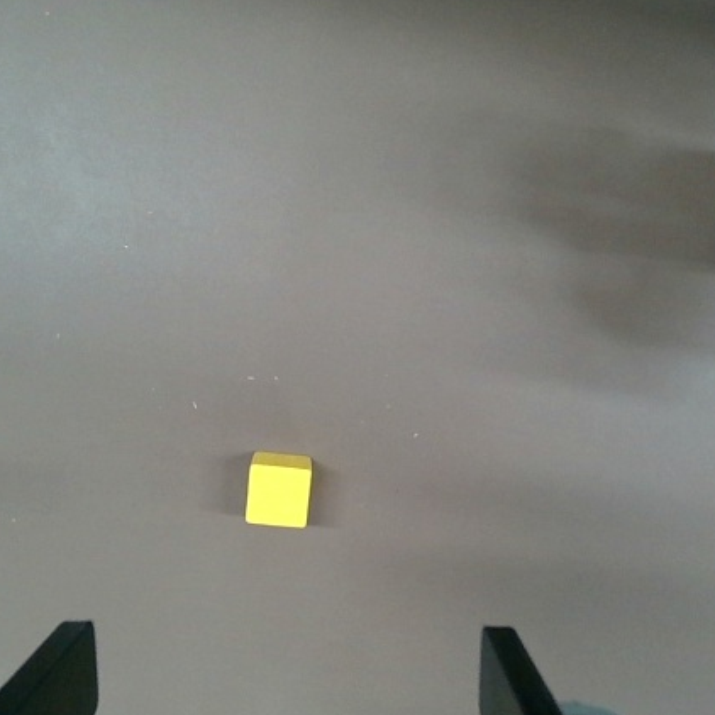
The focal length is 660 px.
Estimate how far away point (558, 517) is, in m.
0.591
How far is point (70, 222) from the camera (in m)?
0.546
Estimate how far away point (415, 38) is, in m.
0.530
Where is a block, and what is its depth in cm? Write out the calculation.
Pixel: (278, 482)
Edges: (248, 486), (308, 492)
Size in the image = sqrt((308 - 248)^2 + (492 - 486)^2) = 60 px
Physical size: about 4.9 cm
Depth = focal length * physical size / size in the image = 660 * 4.9 / 60 = 53.9 cm
